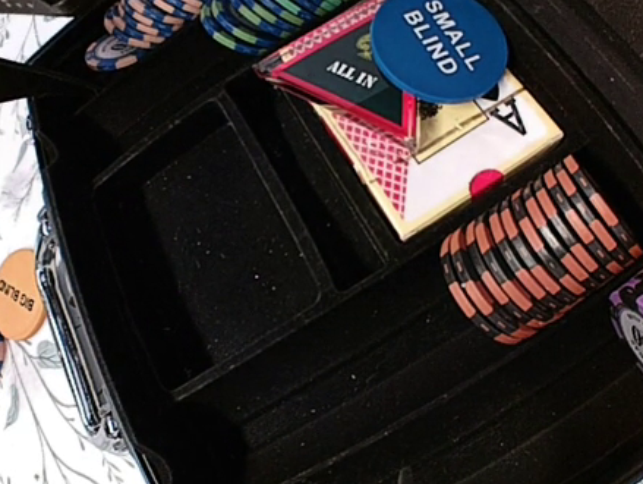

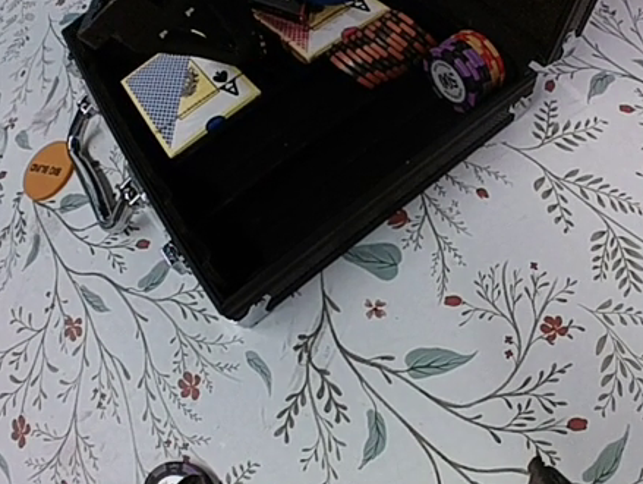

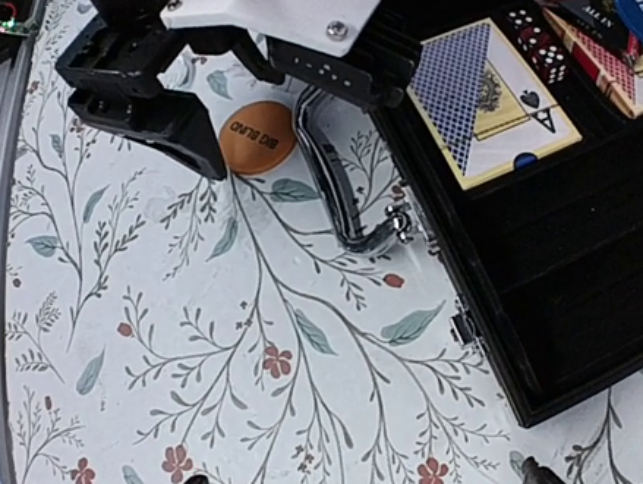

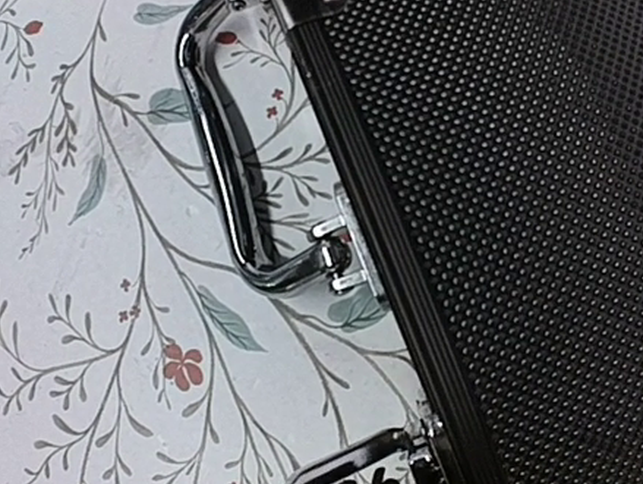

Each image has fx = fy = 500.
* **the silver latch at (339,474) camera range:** 3.8 in
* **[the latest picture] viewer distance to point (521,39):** 3.5 in
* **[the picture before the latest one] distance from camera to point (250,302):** 9.7 in
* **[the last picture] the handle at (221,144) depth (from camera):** 6.0 in
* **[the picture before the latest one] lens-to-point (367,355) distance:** 8.7 in
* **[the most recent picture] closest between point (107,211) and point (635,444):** point (635,444)
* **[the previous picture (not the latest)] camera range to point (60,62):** 7.7 in
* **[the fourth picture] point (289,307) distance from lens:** 6.0 in
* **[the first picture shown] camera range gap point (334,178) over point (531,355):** 1.3 in
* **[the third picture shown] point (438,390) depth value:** 8.2 in
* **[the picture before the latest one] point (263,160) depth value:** 10.7 in
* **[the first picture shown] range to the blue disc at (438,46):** 6.1 in
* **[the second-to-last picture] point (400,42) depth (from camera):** 6.6 in
